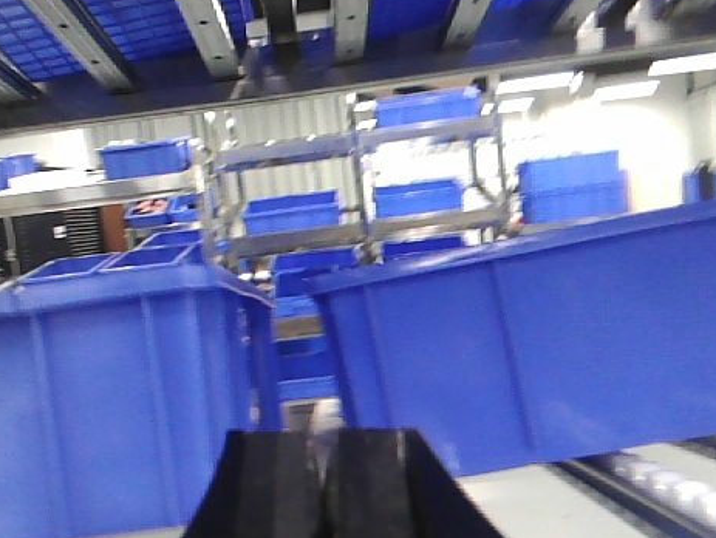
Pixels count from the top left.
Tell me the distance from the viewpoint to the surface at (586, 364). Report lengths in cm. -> 59.2 cm
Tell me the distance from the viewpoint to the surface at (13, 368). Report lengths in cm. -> 45.0 cm
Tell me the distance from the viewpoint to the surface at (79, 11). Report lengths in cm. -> 81.3 cm
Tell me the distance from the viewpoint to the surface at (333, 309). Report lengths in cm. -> 58.1 cm
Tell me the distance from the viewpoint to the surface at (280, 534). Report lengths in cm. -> 8.8 cm
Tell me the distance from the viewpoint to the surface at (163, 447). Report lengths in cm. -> 45.2 cm
